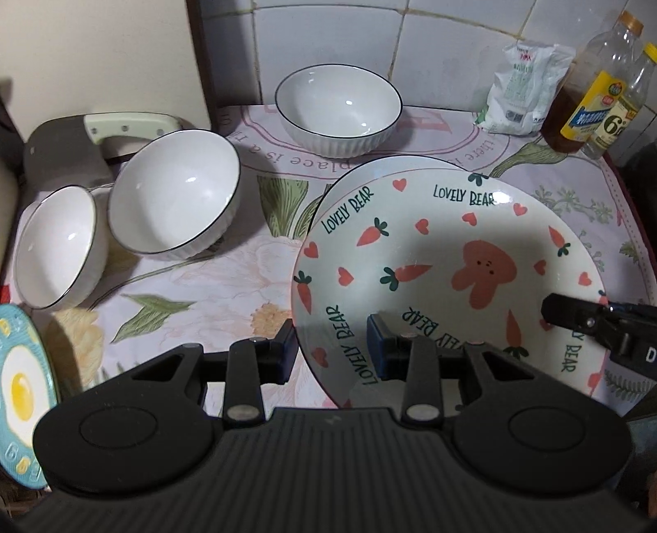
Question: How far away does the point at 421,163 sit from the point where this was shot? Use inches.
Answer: 10 in.

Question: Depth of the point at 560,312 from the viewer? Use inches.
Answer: 6 in.

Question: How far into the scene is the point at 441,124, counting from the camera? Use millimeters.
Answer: 334 mm.

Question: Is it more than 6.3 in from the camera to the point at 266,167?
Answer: Yes.

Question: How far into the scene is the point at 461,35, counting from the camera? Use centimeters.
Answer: 25 cm.

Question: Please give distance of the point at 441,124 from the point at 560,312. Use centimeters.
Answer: 27 cm.

